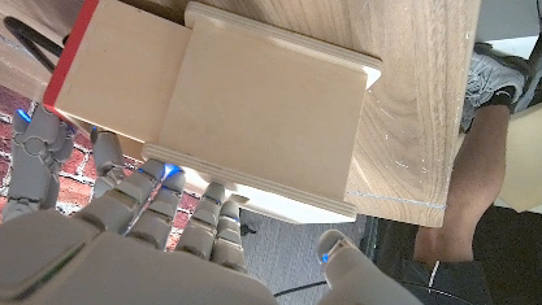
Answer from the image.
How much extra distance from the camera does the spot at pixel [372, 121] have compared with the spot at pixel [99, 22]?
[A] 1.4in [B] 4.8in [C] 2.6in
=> [B]
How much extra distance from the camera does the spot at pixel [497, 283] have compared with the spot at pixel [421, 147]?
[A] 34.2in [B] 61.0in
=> [B]
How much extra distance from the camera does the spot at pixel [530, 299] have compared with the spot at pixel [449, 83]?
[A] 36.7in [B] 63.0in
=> [B]
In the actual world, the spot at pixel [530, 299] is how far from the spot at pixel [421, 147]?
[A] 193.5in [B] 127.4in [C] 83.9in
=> [C]
